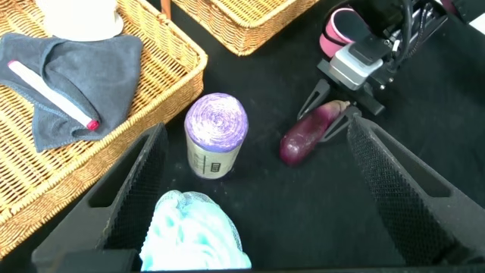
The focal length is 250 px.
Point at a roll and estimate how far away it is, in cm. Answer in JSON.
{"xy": [216, 117], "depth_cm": 24.2}
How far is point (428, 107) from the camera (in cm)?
46.3
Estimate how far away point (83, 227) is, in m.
0.070
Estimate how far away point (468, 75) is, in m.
0.522
